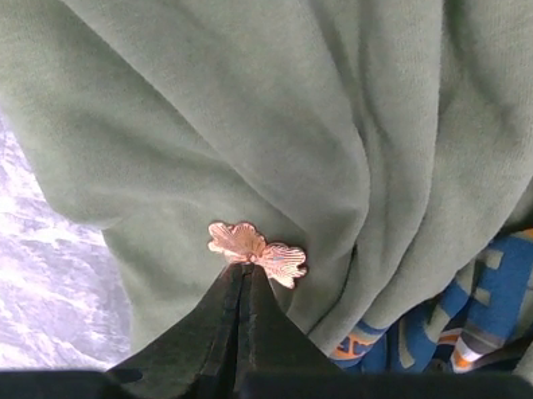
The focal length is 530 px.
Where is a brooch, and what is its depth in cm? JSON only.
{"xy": [238, 241], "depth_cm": 14.6}
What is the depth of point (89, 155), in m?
0.125
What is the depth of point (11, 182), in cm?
15.8
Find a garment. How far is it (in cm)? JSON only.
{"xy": [393, 79], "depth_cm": 10.5}
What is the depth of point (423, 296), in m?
0.135
